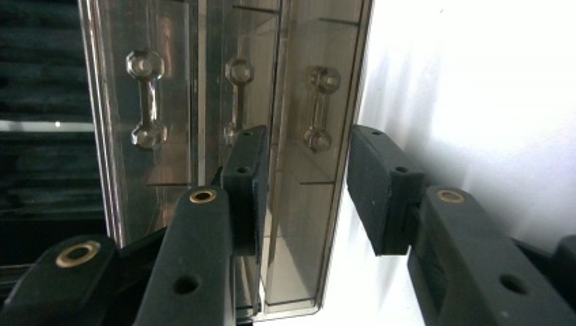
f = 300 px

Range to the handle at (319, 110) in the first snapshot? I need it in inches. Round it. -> About 5 inches
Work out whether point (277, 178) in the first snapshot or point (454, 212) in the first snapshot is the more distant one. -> Point (277, 178) in the first snapshot
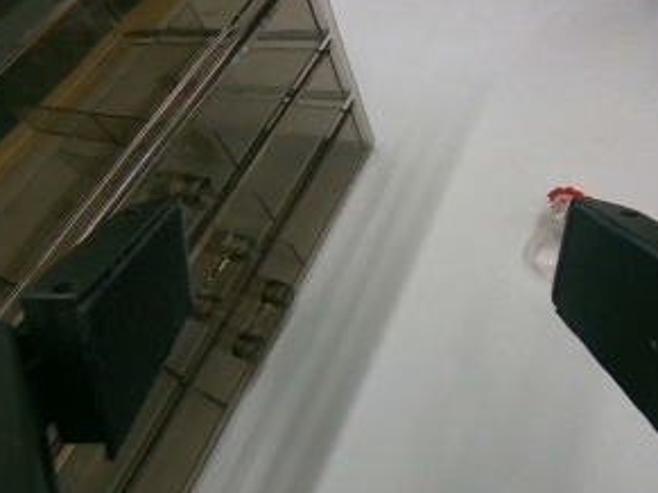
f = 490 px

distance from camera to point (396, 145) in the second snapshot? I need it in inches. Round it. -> About 10 inches
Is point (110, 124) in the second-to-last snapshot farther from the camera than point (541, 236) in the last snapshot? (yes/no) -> No
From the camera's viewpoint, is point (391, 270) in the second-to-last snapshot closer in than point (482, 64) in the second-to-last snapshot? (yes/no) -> No
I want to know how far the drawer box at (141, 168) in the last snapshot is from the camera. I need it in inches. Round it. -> About 6 inches
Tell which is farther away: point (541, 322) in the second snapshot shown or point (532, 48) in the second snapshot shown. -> Point (532, 48) in the second snapshot shown
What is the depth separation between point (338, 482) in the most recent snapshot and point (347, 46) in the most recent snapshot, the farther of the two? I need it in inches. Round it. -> About 6 inches
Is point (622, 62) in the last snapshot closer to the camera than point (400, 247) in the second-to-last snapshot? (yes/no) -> No
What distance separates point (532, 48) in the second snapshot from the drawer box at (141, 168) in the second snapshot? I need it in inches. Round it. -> About 9 inches
